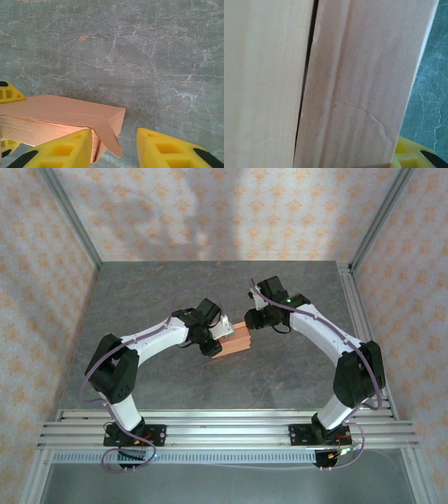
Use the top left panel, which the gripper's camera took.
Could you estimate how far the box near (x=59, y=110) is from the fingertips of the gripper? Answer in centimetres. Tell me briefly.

9.1 cm.

